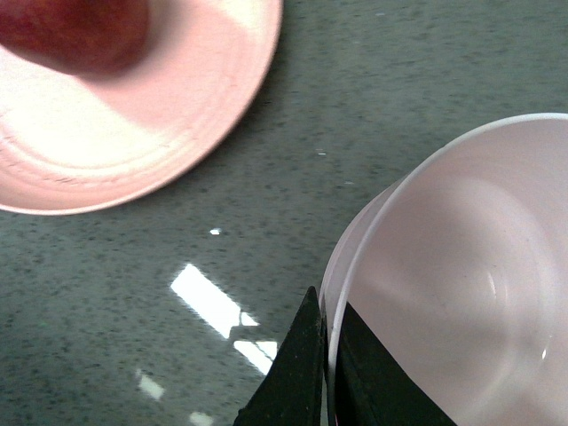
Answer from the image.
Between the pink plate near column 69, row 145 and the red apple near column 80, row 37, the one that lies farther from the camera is the pink plate.
